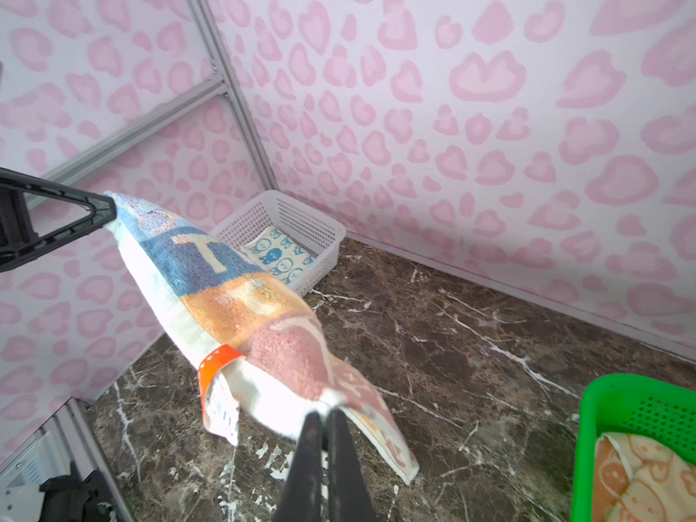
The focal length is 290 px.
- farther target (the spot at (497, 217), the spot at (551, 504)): The spot at (497, 217)
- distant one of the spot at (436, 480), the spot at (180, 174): The spot at (180, 174)
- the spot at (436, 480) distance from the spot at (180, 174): 80.3 cm
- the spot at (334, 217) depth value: 86.5 cm
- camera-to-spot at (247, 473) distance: 49.3 cm
